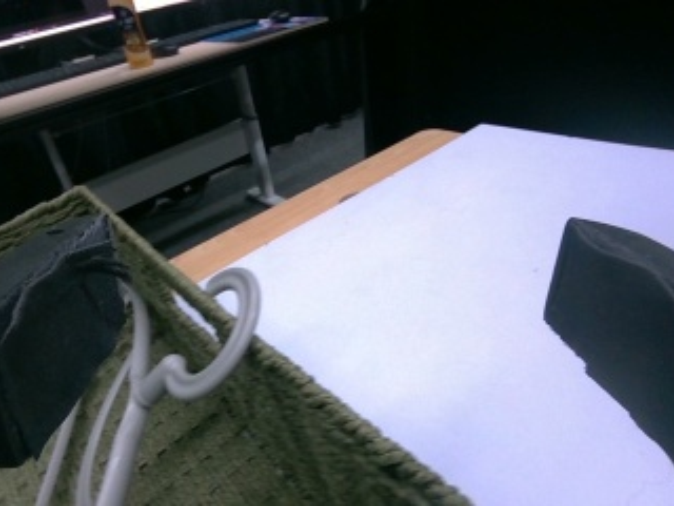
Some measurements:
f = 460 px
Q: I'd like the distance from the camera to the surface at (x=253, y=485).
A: 9.9 inches
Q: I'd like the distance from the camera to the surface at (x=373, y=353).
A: 13.2 inches
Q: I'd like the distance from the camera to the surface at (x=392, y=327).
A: 14.0 inches
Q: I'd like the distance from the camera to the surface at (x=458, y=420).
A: 11.1 inches
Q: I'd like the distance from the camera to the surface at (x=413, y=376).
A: 12.3 inches
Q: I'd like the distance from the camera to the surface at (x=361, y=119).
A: 109.4 inches
